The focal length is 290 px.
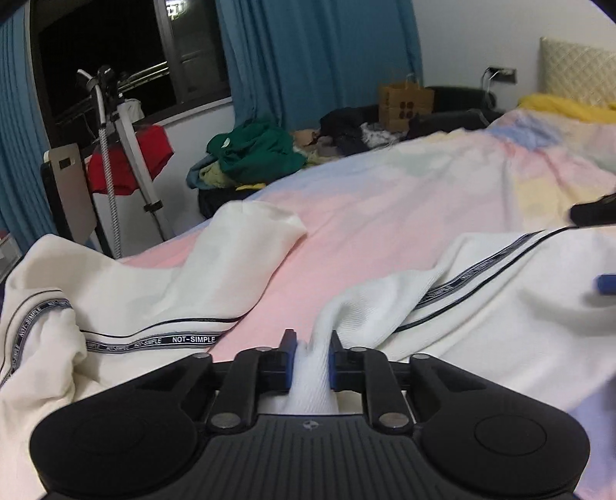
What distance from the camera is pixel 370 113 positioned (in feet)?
5.443

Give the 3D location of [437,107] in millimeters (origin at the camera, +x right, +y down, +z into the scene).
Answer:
(838, -1058, 1563)

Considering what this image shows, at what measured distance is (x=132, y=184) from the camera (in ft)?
3.501

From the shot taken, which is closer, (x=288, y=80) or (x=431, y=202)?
(x=431, y=202)

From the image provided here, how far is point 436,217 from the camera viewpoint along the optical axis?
0.337m

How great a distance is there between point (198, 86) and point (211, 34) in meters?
0.375

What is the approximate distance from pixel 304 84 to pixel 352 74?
346 millimetres

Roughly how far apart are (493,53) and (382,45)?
2.560 feet

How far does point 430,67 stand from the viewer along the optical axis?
1.634 m

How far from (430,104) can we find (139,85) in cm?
192.3

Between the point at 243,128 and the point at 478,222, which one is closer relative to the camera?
the point at 478,222

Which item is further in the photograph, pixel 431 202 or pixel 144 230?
pixel 144 230

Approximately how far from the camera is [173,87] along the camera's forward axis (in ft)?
4.461

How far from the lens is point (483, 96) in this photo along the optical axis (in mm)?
1297

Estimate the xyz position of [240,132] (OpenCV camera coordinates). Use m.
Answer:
(-0.342, -0.651, 1.254)

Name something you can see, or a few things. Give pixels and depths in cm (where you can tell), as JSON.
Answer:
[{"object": "pastel bedspread", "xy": [385, 192], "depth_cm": 40.0}, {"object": "brown paper bag", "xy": [404, 101], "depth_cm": 152.4}, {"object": "garment steamer stand", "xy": [127, 153], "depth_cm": 89.3}, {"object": "white garment", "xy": [501, 304]}, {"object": "green garment", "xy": [254, 153], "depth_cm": 116.9}]

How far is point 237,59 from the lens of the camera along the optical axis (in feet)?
4.002

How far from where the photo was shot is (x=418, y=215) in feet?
1.128
